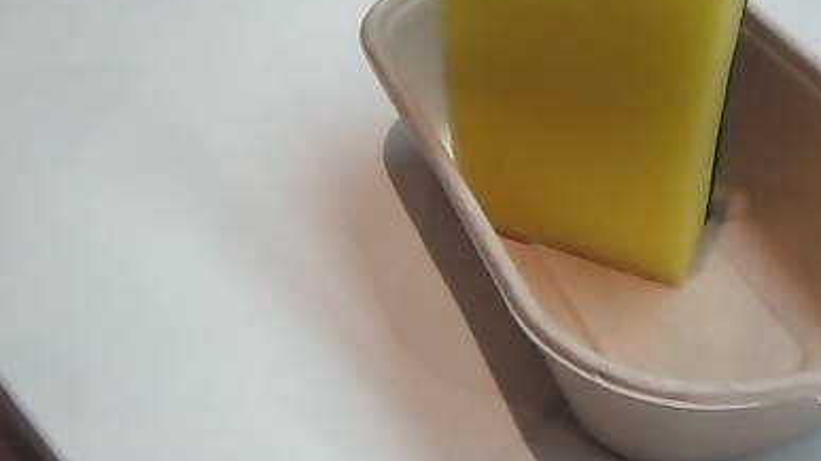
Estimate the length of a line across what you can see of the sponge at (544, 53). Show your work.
Physical size ≈ 7.1 cm
Endpoints: (441, 35), (725, 85)
Size in pixels = √((725 - 441)² + (85 - 35)²) = 288 px
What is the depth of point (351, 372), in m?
0.25
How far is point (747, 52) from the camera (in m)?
0.28
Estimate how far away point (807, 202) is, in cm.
25.7
